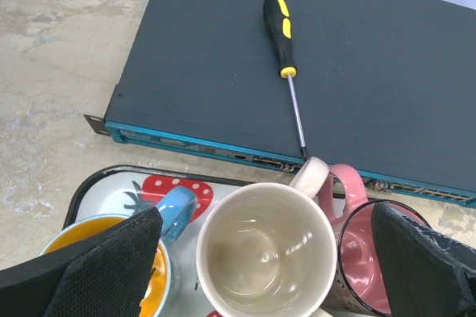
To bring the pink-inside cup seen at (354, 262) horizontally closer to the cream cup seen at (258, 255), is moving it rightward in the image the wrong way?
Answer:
yes
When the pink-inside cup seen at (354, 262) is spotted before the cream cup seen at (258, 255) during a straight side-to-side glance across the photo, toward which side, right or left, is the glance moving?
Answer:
left
